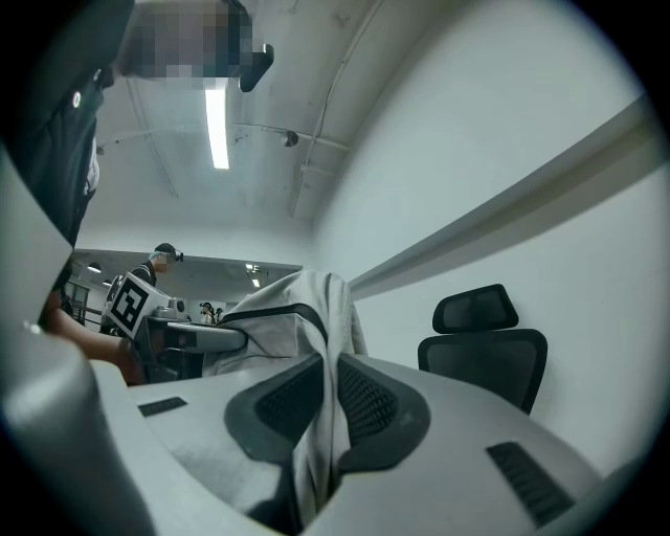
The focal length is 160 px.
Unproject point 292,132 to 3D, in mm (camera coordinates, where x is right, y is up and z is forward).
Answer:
(-442, 1408, 1287)

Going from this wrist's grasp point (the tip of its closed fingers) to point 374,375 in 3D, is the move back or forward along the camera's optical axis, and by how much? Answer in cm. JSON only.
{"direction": "back", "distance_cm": 3.0}

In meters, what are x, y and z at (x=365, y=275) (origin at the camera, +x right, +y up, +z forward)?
(0.243, -0.051, 1.259)

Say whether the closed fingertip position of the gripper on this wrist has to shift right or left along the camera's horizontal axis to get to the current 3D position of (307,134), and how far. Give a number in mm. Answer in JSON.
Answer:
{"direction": "left", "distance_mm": 312}

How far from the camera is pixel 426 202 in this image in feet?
2.25

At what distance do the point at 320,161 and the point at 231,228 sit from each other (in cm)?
185.0

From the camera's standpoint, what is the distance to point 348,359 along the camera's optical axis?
99 millimetres

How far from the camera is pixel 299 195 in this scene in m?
2.43

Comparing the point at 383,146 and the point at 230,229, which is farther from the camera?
the point at 230,229

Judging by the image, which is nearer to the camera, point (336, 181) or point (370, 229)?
point (370, 229)

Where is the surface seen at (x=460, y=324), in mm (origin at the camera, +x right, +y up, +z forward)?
(506, -222, 527)

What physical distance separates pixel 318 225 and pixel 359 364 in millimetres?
2688

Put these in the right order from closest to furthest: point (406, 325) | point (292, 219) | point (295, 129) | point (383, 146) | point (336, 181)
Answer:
point (406, 325)
point (383, 146)
point (295, 129)
point (336, 181)
point (292, 219)

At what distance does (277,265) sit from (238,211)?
126.3 centimetres

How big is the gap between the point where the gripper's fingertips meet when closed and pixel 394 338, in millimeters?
1062

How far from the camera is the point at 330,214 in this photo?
212.3 centimetres

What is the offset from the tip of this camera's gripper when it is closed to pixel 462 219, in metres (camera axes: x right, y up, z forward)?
(0.525, 0.260, 0.423)

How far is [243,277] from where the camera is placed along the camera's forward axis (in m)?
3.77

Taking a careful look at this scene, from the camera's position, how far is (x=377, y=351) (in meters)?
1.14

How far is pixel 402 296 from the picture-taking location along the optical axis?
0.98 meters

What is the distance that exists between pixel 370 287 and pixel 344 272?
29.6 cm

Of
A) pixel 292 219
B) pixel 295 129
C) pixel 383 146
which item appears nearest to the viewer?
pixel 383 146

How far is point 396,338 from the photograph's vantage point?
3.207ft

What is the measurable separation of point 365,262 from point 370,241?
16.1 centimetres

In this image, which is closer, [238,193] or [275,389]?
[275,389]

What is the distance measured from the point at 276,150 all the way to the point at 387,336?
7.897 ft

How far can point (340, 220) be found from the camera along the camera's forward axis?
1.75 metres
